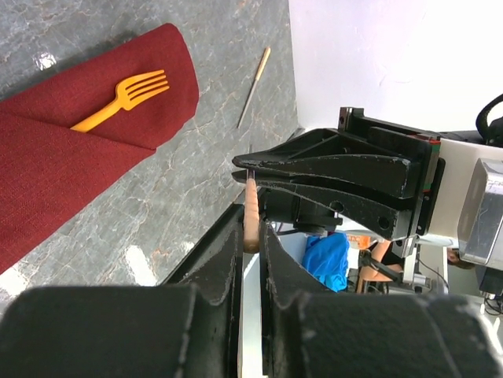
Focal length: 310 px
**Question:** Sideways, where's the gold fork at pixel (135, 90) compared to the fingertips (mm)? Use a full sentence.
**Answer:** The left/right displacement of the gold fork at pixel (135, 90) relative to the tool tip is 100 millimetres to the left.

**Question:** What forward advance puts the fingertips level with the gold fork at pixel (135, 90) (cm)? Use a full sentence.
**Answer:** Only counting the approach direction, the gold fork at pixel (135, 90) is forward of the fingertip plane by 15.1 centimetres.

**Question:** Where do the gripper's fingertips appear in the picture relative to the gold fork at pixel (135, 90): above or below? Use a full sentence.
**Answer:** The gripper's fingertips appear below the gold fork at pixel (135, 90) in the picture.

